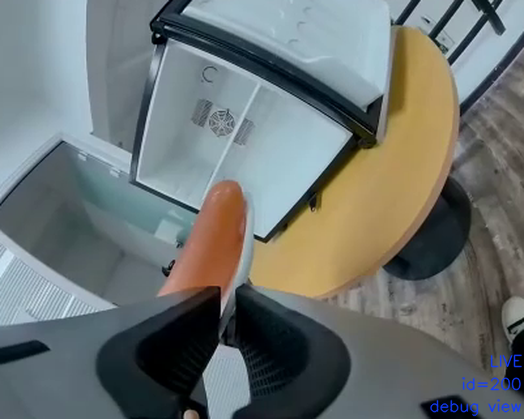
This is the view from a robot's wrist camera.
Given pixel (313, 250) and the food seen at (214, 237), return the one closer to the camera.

the food seen at (214, 237)

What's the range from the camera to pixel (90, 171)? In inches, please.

53.0 inches

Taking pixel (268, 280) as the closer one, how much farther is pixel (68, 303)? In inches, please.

5.8 inches

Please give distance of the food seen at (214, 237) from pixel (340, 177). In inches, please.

16.2 inches

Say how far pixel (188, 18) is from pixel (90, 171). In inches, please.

70.9 inches

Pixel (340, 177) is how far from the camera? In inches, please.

18.1 inches

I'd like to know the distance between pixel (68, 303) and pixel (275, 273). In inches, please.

44.6 inches

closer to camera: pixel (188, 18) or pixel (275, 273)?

pixel (188, 18)

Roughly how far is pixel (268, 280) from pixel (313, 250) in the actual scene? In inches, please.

7.8 inches

